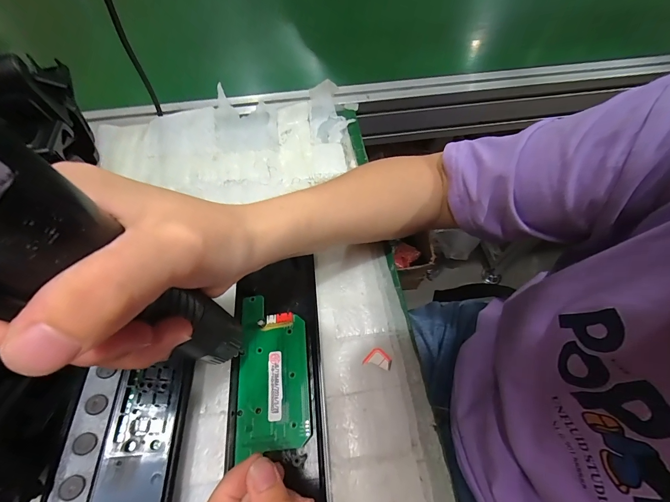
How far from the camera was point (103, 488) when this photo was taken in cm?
18.5

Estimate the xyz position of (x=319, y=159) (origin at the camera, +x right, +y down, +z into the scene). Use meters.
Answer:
(-0.019, -0.107, 0.366)

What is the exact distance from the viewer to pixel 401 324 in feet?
0.91

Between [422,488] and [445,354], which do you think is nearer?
[422,488]

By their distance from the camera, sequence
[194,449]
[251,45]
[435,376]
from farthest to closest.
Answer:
[251,45] > [435,376] > [194,449]

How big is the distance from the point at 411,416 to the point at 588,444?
0.399ft

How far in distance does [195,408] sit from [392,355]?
16.2 centimetres

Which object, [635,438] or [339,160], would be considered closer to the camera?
[635,438]

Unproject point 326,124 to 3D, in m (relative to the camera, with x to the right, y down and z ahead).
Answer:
(-0.011, -0.166, 0.408)

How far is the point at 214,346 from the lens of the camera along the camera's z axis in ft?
0.62

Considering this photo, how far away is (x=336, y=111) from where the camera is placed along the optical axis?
41.7 cm

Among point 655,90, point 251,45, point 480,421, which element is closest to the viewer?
point 655,90

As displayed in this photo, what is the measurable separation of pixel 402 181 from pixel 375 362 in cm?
15.7

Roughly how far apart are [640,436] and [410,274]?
83.0 centimetres

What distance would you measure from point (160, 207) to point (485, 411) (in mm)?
359

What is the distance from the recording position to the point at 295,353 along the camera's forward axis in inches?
9.84

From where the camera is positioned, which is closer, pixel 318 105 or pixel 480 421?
pixel 480 421

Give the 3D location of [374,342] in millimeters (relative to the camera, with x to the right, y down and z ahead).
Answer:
(34, 78, 267)

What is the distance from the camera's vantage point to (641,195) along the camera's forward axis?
187mm

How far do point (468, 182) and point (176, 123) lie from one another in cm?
34.6

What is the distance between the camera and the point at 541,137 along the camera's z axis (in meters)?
0.23

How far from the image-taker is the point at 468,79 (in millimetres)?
459

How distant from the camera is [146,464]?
0.20 m
